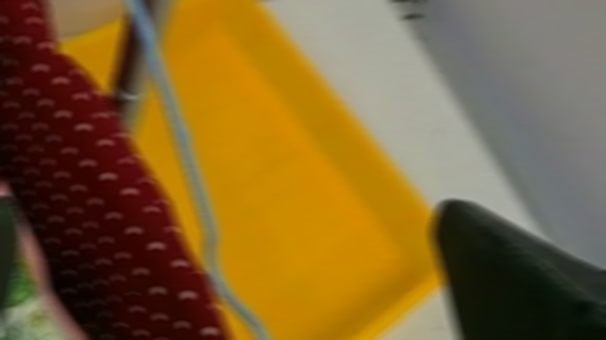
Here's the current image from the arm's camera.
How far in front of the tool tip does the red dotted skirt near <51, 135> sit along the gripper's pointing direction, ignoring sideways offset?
4.4 inches
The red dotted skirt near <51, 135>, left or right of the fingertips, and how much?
left: 3.1 inches
